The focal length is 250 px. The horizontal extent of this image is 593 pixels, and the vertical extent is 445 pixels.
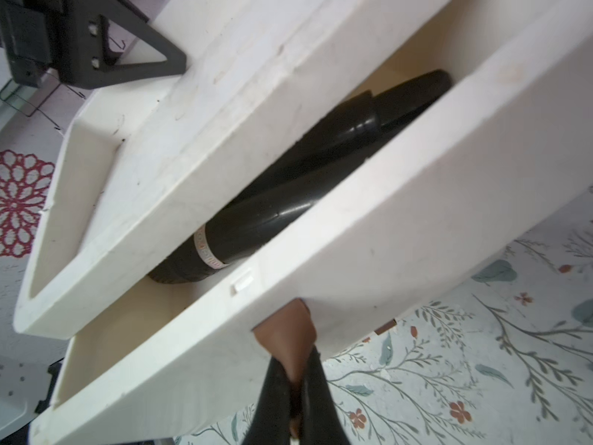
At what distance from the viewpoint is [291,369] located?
0.248 ft

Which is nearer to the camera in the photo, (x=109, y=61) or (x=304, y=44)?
(x=304, y=44)

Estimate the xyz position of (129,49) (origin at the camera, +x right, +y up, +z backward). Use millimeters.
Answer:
(-138, 134, -202)

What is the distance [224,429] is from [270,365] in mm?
320

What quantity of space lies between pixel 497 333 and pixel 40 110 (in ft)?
2.58

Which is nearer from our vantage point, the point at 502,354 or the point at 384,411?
the point at 502,354

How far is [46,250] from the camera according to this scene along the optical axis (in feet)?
0.49

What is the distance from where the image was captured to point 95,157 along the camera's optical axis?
0.22 m

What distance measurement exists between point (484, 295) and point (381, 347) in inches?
4.16

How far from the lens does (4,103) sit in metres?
0.46

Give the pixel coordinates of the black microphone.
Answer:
[307,173]

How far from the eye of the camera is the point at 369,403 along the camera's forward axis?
0.24 m

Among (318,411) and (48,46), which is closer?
(318,411)

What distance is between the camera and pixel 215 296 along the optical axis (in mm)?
84

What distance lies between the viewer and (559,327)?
193mm

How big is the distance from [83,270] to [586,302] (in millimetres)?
328

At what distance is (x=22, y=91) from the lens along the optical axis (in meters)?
0.46

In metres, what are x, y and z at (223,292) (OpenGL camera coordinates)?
(-0.024, -0.022, -0.083)
